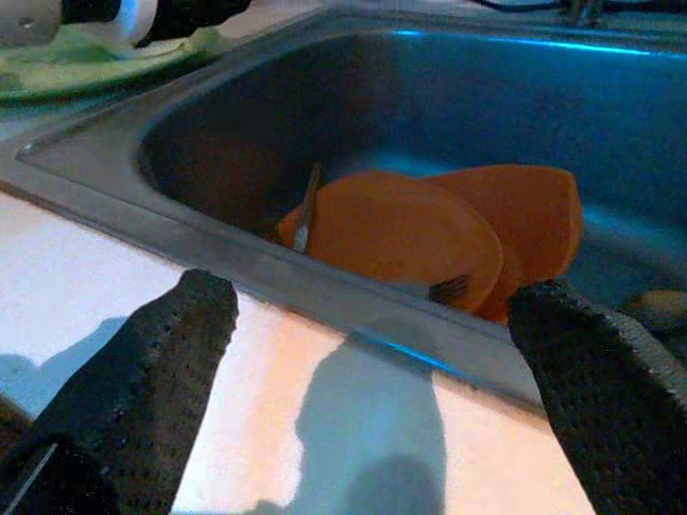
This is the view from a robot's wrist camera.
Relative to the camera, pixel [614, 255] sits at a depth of 42cm.
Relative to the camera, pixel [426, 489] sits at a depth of 10cm.
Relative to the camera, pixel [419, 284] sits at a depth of 32cm.
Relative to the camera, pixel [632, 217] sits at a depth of 42cm.
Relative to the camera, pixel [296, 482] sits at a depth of 11cm.
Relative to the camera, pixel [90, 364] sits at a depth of 6cm.
